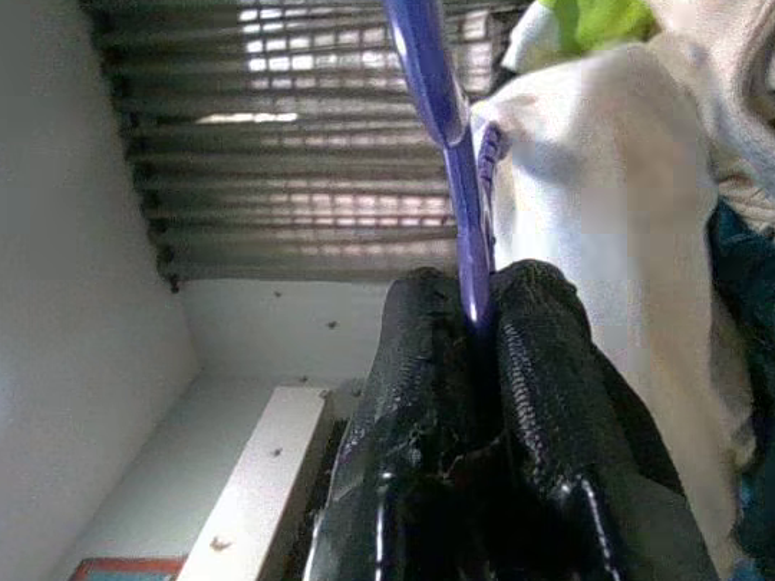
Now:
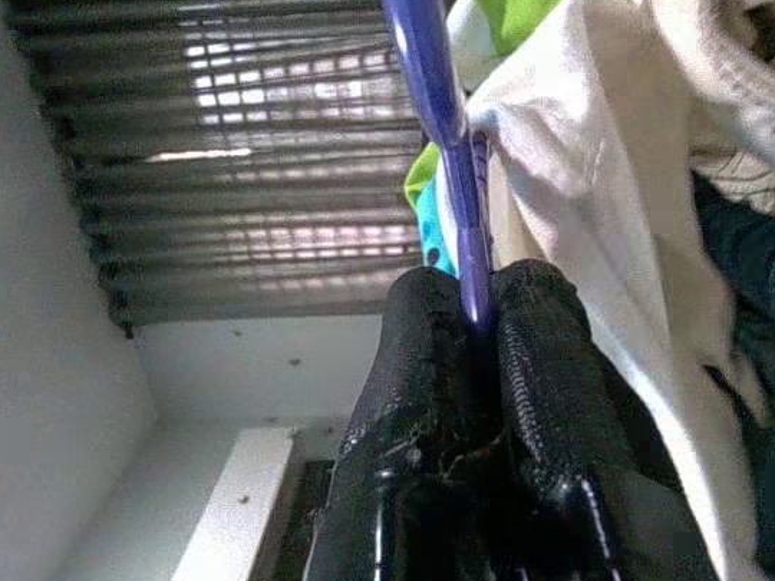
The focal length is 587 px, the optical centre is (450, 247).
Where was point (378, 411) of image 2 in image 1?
on the gripper
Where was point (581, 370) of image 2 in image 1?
on the gripper
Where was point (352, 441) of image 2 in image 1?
on the gripper
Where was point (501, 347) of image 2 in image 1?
on the gripper
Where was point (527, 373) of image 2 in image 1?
on the gripper
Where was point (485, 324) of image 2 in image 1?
on the gripper
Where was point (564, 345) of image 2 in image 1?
on the gripper
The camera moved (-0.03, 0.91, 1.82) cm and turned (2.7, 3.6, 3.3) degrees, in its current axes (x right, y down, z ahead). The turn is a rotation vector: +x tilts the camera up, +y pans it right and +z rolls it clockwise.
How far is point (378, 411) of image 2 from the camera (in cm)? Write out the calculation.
Same point in image 1: it moves with the camera, so can't triangulate
Depth ≈ 6.4 cm
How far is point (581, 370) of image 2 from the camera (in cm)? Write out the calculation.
Same point in image 1: it moves with the camera, so can't triangulate
Depth ≈ 6.7 cm
